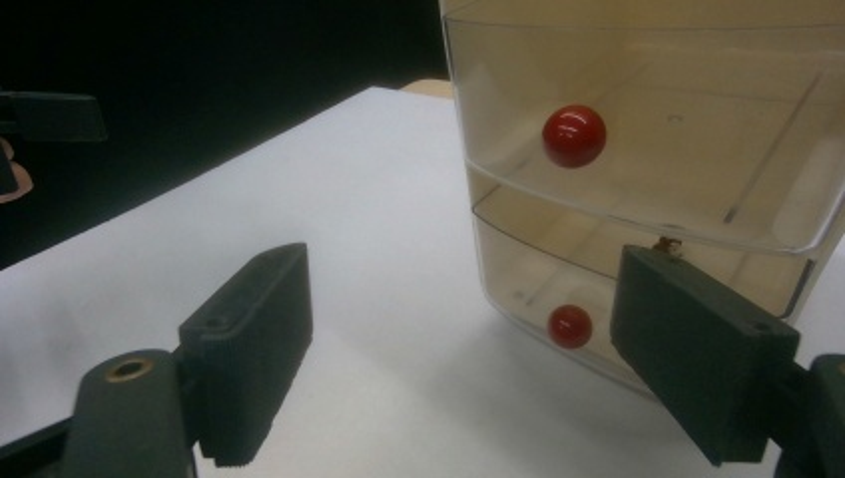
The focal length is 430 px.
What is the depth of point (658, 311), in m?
0.083
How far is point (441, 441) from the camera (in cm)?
20.3
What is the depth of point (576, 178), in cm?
14.0
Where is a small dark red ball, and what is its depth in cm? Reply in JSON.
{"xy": [572, 130], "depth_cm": 11.8}
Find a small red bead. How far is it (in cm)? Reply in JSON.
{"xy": [570, 323], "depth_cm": 16.7}
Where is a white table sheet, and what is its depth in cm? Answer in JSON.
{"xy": [433, 395], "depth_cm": 22.2}
